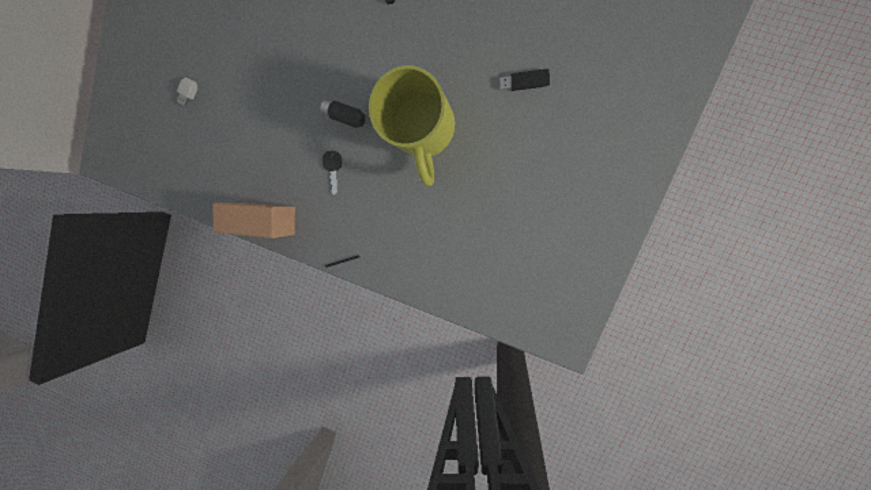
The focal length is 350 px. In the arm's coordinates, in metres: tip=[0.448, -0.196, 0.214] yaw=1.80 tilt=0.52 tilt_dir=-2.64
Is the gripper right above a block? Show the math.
Block: at (253, 219)
Where the gripper would land: (489, 255)
Error right in the image ≈ -0.271 m
Error up in the image ≈ 0.046 m
Image right, in the arm's axes = (cos(yaw), sin(yaw)) = (cos(1.80), sin(1.80)) = (-0.227, 0.974)
Image up, in the arm's axes = (-sin(yaw), cos(yaw)) = (-0.974, -0.227)
Move = error right × image right + error up × image up = -0.271 × (-0.227, 0.974) + 0.046 × (-0.974, -0.227) = (0.017, -0.274) m
New position = tip + move = (0.448, -0.196) + (0.017, -0.274) = (0.465, -0.470) m
Length of the move = √(0.017² + (-0.274)²) = 0.275 m
Lined up (within 0.02 m)? 0.275 ≥ 0.02, so no
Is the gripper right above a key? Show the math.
Key: at (332, 168)
Where the gripper would land: (489, 255)
Error right in the image ≈ -0.191 m
Error up in the image ≈ 0.107 m
Image right, in the arm's axes = (cos(yaw), sin(yaw)) = (cos(1.80), sin(1.80)) = (-0.227, 0.974)
Image up, in the arm's axes = (-sin(yaw), cos(yaw)) = (-0.974, -0.227)
Move = error right × image right + error up × image up = -0.191 × (-0.227, 0.974) + 0.107 × (-0.974, -0.227) = (-0.061, -0.210) m
New position = tip + move = (0.448, -0.196) + (-0.061, -0.210) = (0.387, -0.406) m
Length of the move = √((-0.061)² + (-0.210)²) = 0.219 m
Lined up (within 0.02 m)? 0.219 ≥ 0.02, so no
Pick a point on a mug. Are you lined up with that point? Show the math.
Mug: at (413, 116)
Where the gripper would land: (489, 255)
Error right in the image ≈ -0.087 m
Error up in the image ≈ 0.162 m
Image right, in the arm's axes = (cos(yaw), sin(yaw)) = (cos(1.80), sin(1.80)) = (-0.227, 0.974)
Image up, in the arm's axes = (-sin(yaw), cos(yaw)) = (-0.974, -0.227)
Move = error right × image right + error up × image up = -0.087 × (-0.227, 0.974) + 0.162 × (-0.974, -0.227) = (-0.138, -0.122) m
New position = tip + move = (0.448, -0.196) + (-0.138, -0.122) = (0.310, -0.318) m
Length of the move = √((-0.138)² + (-0.122)²) = 0.184 m
Lined up (within 0.02 m)? 0.184 ≥ 0.02, so no
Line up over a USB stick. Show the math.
USB stick: at (526, 80)
Where the gripper would land: (489, 255)
Error right in the image ≈ 0.038 m
Error up in the image ≈ 0.191 m
Image right, in the arm's axes = (cos(yaw), sin(yaw)) = (cos(1.80), sin(1.80)) = (-0.227, 0.974)
Image up, in the arm's axes = (-sin(yaw), cos(yaw)) = (-0.974, -0.227)
Move = error right × image right + error up × image up = 0.038 × (-0.227, 0.974) + 0.191 × (-0.974, -0.227) = (-0.195, -0.006) m
New position = tip + move = (0.448, -0.196) + (-0.195, -0.006) = (0.253, -0.202) m
Length of the move = √((-0.195)² + (-0.006)²) = 0.195 m
Lined up before moving (within 0.02 m)? 0.195 ≥ 0.02, so no
